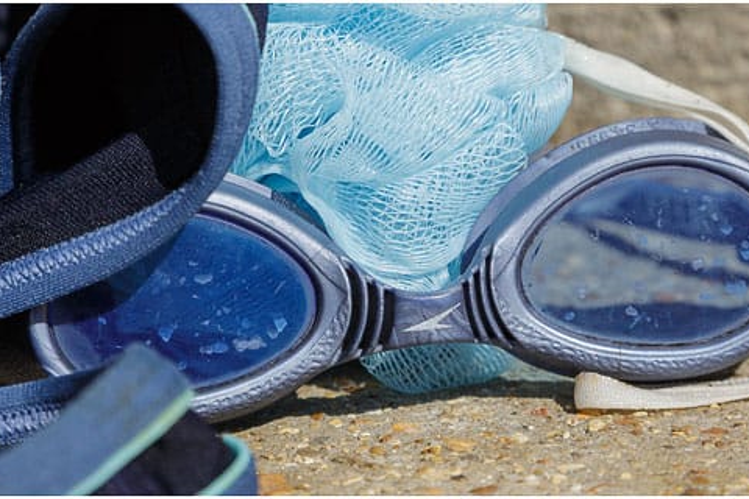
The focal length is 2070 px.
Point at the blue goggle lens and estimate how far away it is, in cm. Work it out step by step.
Position in the image: (194, 306)
Endpoints: (50, 325), (312, 290)
Size in the image = sqrt((312 - 50)^2 + (325 - 290)^2) = 264 px
Physical size: about 5.1 cm
Distance = focal length * physical size / size in the image = 2070 * 5.1 / 264 = 40.0 cm
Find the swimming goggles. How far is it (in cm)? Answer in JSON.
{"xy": [525, 272], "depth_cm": 41.1}
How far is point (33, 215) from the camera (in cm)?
38.7
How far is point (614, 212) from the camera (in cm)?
41.7
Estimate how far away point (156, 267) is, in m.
0.401
